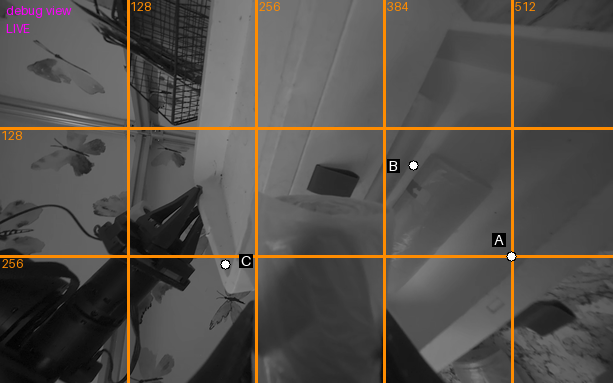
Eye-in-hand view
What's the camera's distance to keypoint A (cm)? The camera is 16.0 centimetres from keypoint A.
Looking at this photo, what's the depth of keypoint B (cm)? 22.0 centimetres, roughly.
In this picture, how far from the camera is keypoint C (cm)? The camera is 21.4 centimetres from keypoint C.
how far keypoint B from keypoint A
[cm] Around 10.2 centimetres, point to point.
